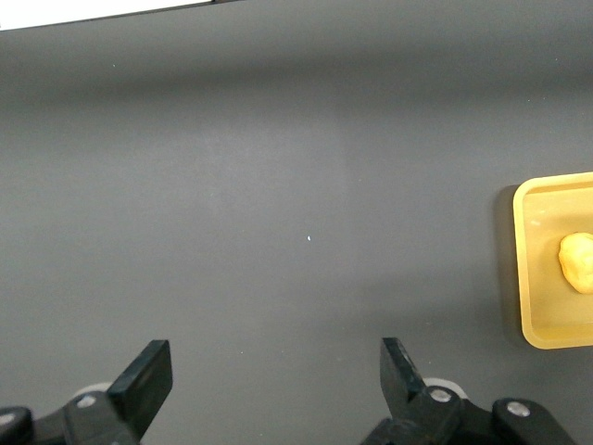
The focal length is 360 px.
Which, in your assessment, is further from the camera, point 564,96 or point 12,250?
point 12,250

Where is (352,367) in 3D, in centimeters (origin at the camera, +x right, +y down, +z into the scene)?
(8.8, 23.3, 59.1)

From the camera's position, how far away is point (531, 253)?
22.05 inches

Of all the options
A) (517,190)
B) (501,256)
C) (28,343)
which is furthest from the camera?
(28,343)

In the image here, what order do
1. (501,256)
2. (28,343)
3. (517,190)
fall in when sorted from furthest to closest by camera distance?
1. (28,343)
2. (501,256)
3. (517,190)

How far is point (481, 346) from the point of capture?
58.1 centimetres

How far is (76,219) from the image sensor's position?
591 millimetres

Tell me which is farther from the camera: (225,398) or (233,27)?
(225,398)

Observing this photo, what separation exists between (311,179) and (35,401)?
23.90 inches

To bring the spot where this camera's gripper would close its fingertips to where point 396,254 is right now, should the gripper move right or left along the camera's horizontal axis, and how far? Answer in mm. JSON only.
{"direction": "right", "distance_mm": 166}

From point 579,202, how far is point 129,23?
762 millimetres

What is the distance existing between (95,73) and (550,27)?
0.716m

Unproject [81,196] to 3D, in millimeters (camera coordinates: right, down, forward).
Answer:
(-360, -50, 588)

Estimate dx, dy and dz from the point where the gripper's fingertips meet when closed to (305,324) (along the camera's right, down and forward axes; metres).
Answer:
(0.020, 0.098, 0.425)

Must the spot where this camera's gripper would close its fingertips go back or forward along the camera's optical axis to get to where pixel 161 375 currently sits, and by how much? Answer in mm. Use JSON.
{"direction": "back", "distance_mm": 22}

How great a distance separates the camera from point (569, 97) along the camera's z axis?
55.1cm

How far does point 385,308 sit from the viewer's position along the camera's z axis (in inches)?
22.96

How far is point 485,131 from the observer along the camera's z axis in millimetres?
559

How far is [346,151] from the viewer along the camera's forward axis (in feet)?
1.866

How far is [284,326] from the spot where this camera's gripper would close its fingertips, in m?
0.439

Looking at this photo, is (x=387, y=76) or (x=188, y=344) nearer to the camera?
(x=387, y=76)

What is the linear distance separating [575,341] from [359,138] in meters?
0.461

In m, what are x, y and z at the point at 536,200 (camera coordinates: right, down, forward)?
(0.370, -0.040, 0.554)

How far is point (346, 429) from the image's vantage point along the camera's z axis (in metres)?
0.598

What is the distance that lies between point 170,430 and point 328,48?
0.684 meters

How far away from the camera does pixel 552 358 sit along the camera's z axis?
0.578 metres

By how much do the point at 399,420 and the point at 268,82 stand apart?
1.823ft
